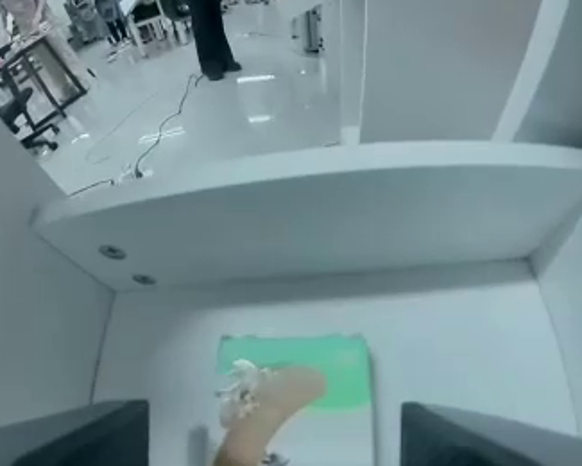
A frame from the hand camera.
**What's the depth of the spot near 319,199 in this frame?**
10.8 cm.

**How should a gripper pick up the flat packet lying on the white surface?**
Gently, by its side edges.

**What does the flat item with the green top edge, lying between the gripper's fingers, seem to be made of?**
It seems to be made of paper or thin plastic.

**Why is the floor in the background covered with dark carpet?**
It isn't; it's a pale, shiny floor.

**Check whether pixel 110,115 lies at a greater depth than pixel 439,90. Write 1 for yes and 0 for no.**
1

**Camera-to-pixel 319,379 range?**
11.4 cm.

